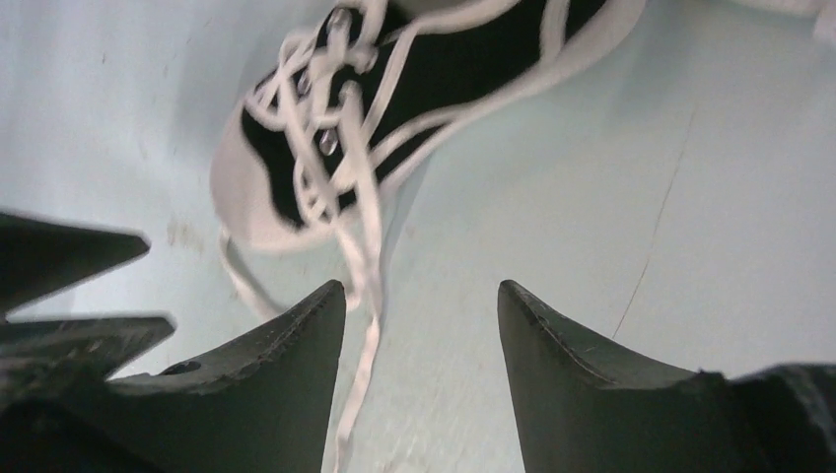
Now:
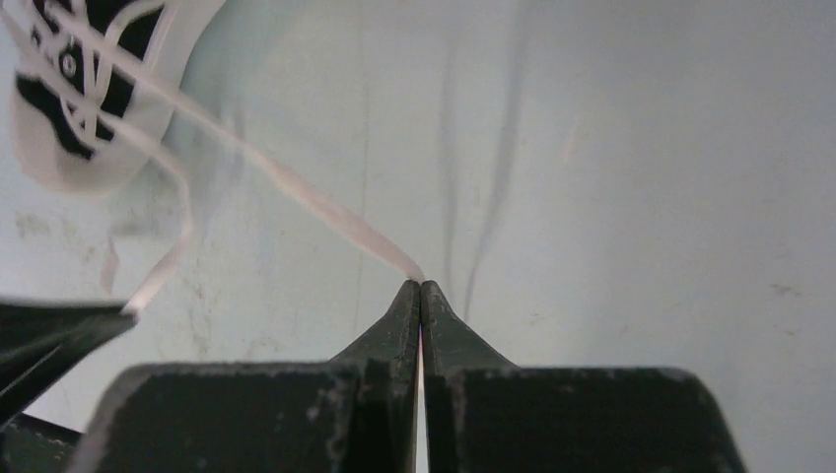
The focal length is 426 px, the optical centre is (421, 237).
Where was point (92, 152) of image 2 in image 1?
[306, 224]
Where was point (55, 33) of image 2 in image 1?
[332, 106]
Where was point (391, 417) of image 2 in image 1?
on the gripper
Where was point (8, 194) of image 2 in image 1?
[169, 194]
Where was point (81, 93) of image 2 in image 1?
[328, 175]
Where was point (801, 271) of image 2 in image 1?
out of view
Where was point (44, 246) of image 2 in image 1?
[192, 262]
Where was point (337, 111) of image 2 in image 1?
[602, 270]
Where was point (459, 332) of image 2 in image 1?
on the gripper
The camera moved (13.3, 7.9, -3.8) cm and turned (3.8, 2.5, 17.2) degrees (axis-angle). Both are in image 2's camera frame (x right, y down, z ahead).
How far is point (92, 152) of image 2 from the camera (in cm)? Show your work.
In image 1: (306, 224)
Lens distortion: small
Without the rotation = (306, 224) rotated by (-3.8, -2.5, -17.2) degrees = (291, 290)
Shift in x = 291 - 92 = 199 px
Pixels from centre = 291 - 421 = -130 px
Depth = (focal length * move right - pixels from centre * move ahead) / shift = (426 * 13.3 - (-130) * (-3.8)) / 199 = (5665.8 - 494) / 199 = 5171.8 / 199 = 26.0 cm
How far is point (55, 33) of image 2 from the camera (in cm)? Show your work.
In image 1: (332, 106)
Lens distortion: small
Without the rotation = (332, 106) rotated by (-3.8, -2.5, -17.2) degrees = (284, 169)
Shift in x = 284 - 55 = 229 px
Pixels from centre = 284 - 421 = -137 px
Depth = (focal length * move right - pixels from centre * move ahead) / shift = (426 * 13.3 - (-137) * (-3.8)) / 229 = (5665.8 - 520.6) / 229 = 5145.2 / 229 = 22.5 cm
